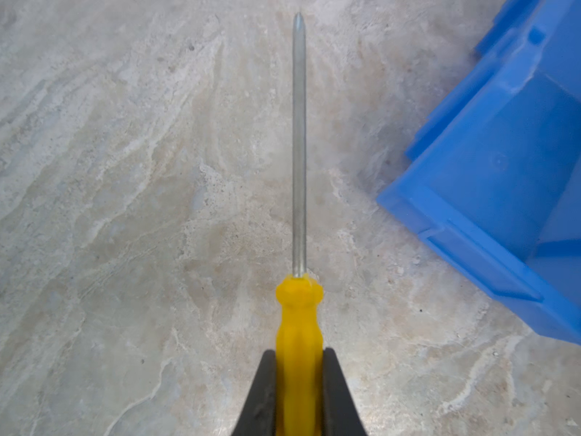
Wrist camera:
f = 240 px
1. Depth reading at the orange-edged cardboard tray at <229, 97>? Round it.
not in this picture
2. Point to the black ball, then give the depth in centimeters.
not in the image
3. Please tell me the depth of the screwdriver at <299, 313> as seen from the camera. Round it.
approximately 9 cm
